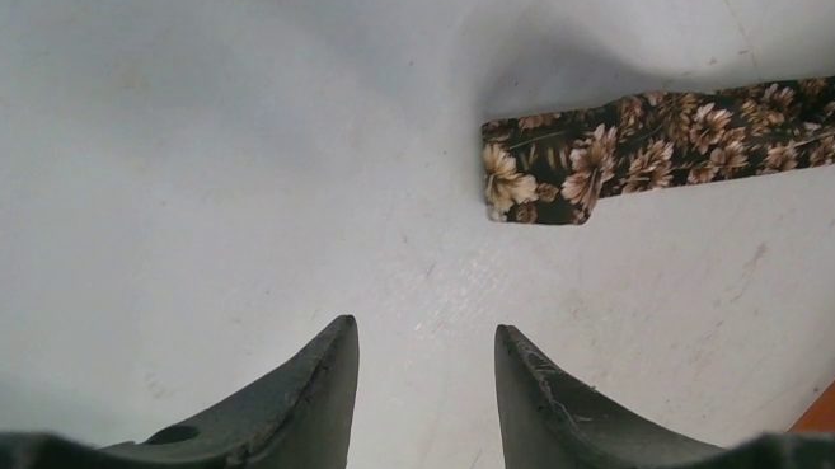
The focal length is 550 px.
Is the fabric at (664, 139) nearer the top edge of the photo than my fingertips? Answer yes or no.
yes
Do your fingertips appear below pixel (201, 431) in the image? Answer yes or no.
no
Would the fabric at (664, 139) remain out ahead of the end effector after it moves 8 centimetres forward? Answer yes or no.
yes
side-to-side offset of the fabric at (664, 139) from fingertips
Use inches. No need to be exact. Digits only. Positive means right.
4
